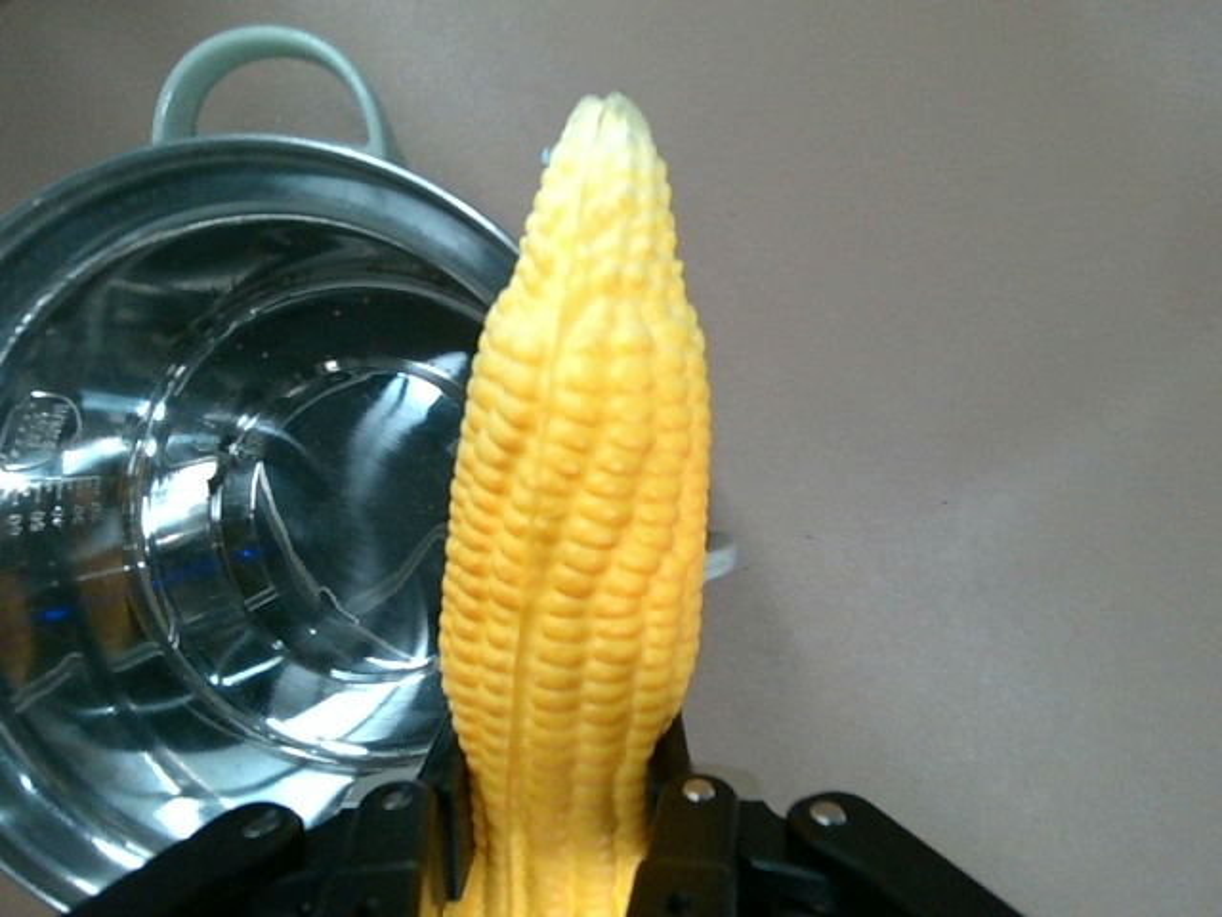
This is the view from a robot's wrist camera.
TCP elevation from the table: 17.0 centimeters.
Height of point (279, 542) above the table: 2.3 centimeters.
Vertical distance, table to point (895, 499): 0.0 centimeters.
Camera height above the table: 32.9 centimeters.
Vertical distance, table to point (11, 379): 11.3 centimeters.
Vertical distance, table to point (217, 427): 4.3 centimeters.
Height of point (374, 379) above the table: 2.6 centimeters.
